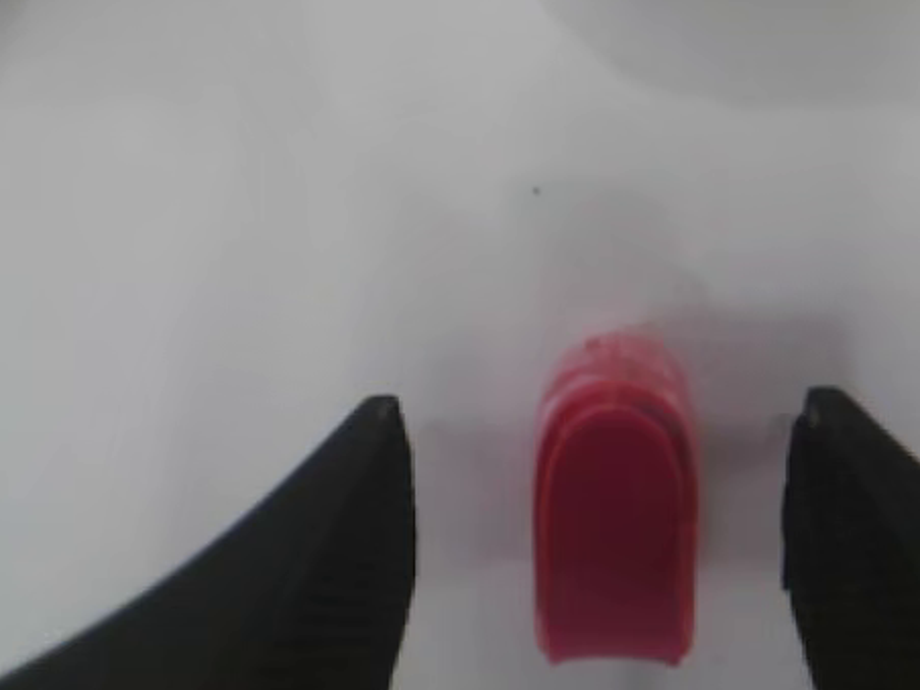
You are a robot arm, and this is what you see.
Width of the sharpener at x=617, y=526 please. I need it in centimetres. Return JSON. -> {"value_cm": 1.9}
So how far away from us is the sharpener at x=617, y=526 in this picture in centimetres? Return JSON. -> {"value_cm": 11.4}
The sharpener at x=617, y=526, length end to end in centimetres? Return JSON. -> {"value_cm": 4.2}
